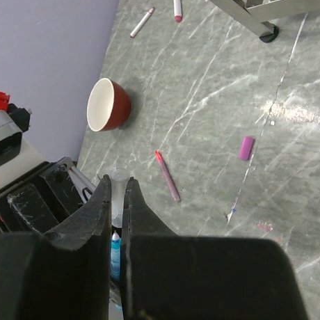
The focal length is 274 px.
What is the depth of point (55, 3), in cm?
66.8
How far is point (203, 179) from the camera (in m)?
0.420
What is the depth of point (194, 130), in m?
0.446
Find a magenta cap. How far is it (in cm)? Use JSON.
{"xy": [246, 147], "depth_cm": 36.3}
